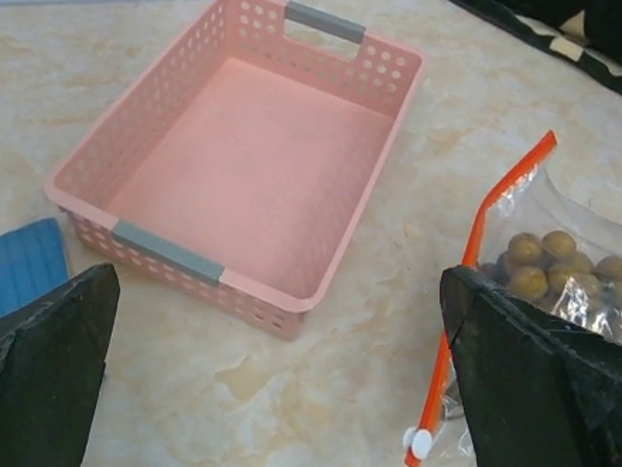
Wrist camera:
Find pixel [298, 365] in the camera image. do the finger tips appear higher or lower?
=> Higher
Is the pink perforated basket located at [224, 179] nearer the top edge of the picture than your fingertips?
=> Yep
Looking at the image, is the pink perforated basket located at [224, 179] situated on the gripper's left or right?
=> left
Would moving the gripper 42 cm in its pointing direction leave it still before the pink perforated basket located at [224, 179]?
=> Nope
